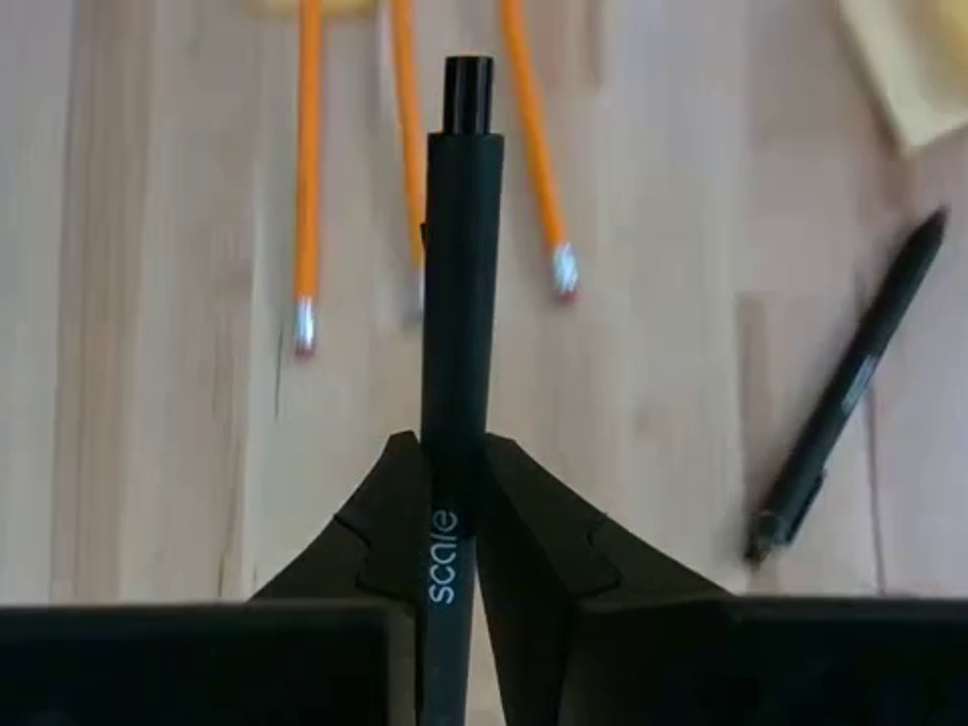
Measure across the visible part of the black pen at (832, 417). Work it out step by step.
Actual span ≈ 14.4 cm
Edge pixels: (754, 563), (945, 210)
Span in the image = √((945 - 754)² + (563 - 210)²) = 401 px
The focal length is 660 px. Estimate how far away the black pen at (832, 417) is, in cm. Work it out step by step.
Depth = focal length × actual span / span in the image = 660 × 14.4 / 401 = 23.7 cm
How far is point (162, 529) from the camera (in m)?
0.23
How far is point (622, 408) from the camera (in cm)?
23.4
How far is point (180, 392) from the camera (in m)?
0.24
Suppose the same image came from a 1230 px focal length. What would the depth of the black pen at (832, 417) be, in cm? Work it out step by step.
Depth = focal length × actual span / span in the image = 1230 × 14.4 / 401 = 44.2 cm
